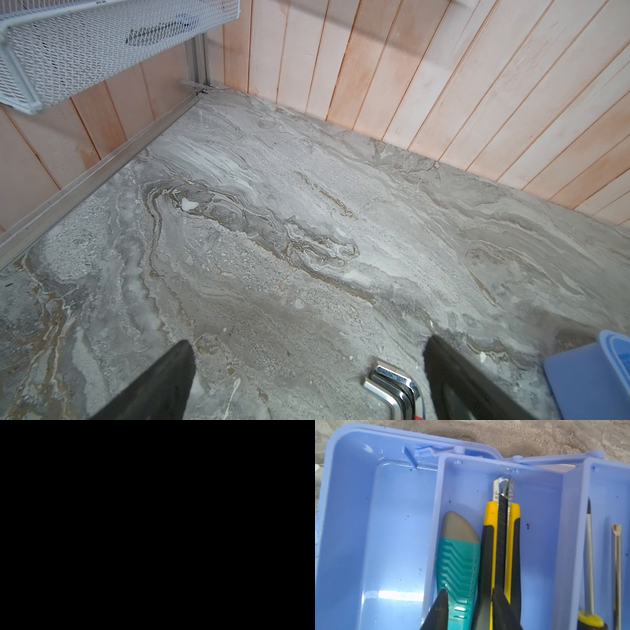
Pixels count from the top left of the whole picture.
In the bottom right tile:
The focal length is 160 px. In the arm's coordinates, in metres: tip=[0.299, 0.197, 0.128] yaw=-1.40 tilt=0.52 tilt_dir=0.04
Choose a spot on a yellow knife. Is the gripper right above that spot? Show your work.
Yellow knife: pixel (490, 525)
Spot straight below the gripper: (462, 579)
Offset right in the picture ≈ 0.022 m
Offset up in the picture ≈ 0.038 m
Picture right, in the arm's axes = (cos(yaw), sin(yaw)) = (cos(-1.40), sin(-1.40)) = (0.170, -0.985)
Picture up, in the arm's axes = (-sin(yaw), cos(yaw)) = (0.985, 0.170)
Move = offset right × picture right + offset up × picture up = 0.022 × (0.170, -0.985) + 0.038 × (0.985, 0.170) = (0.041, -0.015) m
New position = tip + move = (0.299, 0.197) + (0.041, -0.015) = (0.340, 0.182) m
Distance to move = √(0.041² + (-0.015)²) = 0.044 m
Lined up (within 0.02 m)? 0.044 ≥ 0.02, so no
